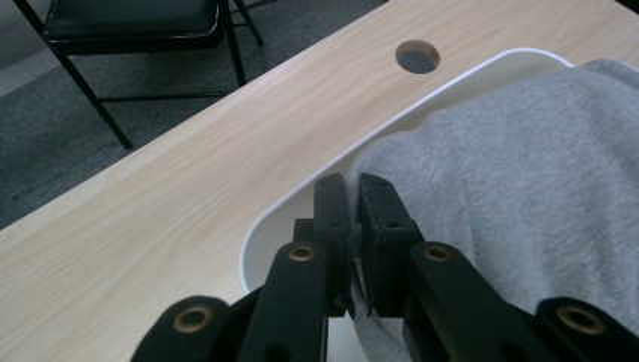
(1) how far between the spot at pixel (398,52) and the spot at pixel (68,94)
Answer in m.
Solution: 1.270m
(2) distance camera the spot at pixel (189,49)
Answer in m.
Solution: 0.747m
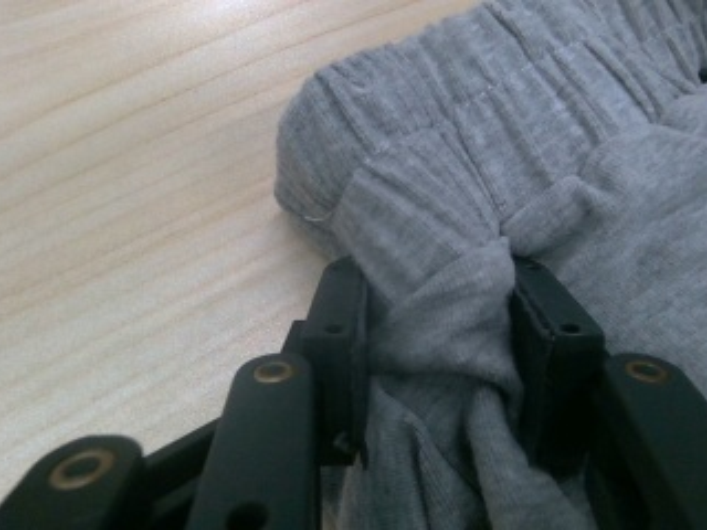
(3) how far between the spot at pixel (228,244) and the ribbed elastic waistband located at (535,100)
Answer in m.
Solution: 0.078m
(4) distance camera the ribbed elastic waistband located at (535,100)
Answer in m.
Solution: 0.100m
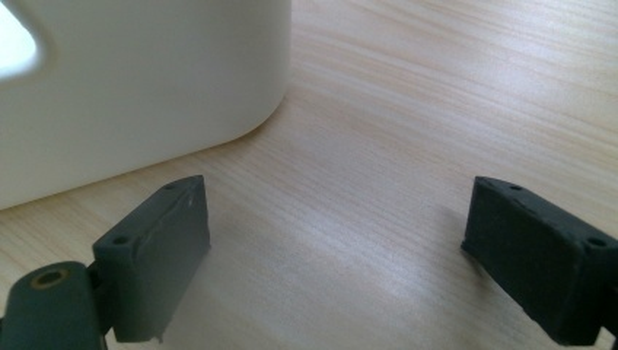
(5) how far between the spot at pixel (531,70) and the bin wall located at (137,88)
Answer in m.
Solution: 0.152m
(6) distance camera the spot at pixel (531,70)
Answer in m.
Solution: 0.136m
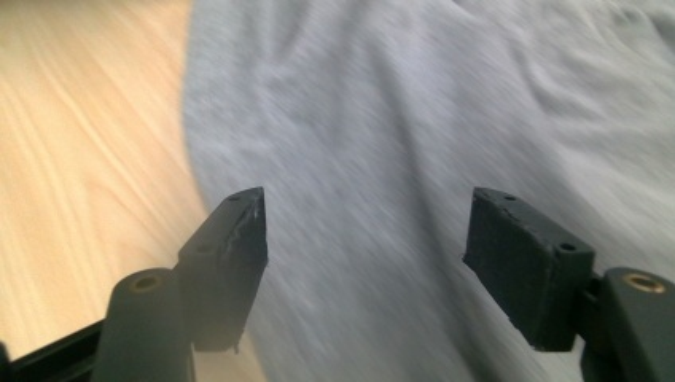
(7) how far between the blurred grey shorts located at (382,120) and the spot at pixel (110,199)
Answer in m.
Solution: 0.136m
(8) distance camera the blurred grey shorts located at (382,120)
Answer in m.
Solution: 0.179m
